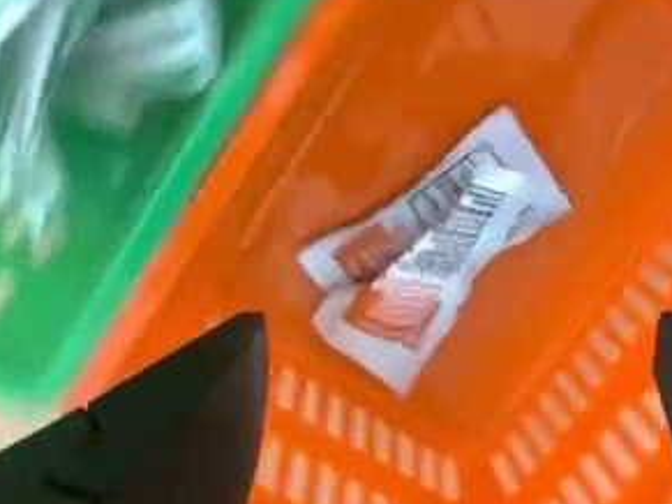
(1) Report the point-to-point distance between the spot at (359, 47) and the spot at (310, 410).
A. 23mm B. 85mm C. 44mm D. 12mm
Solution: B. 85mm
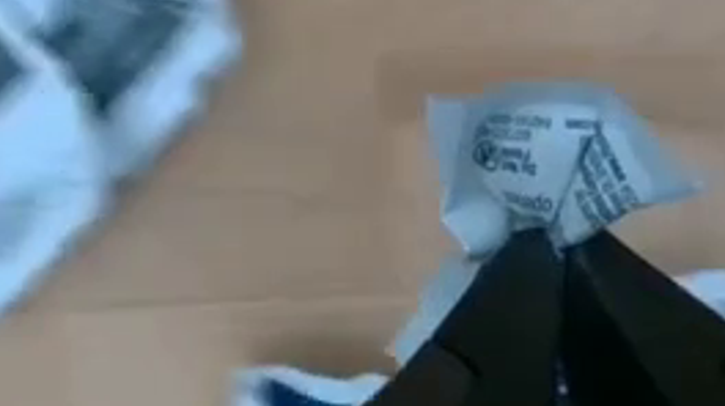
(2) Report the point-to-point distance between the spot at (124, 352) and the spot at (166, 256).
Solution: 21mm.
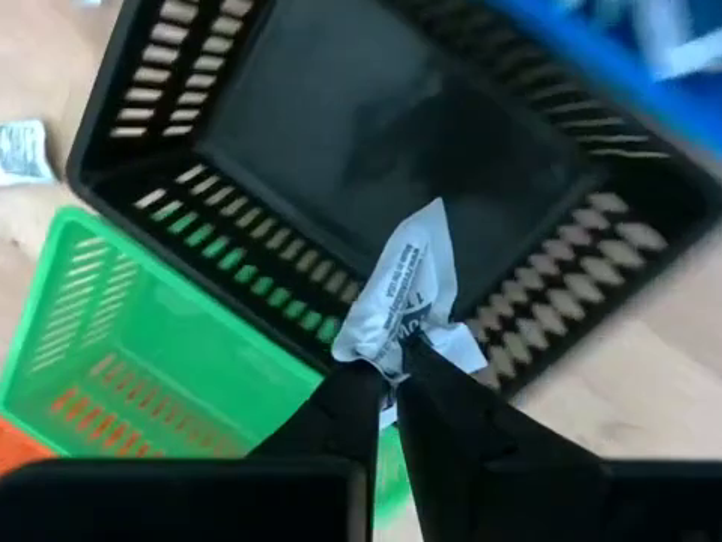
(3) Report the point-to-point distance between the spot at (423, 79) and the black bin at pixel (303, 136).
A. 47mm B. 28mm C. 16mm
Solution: A. 47mm
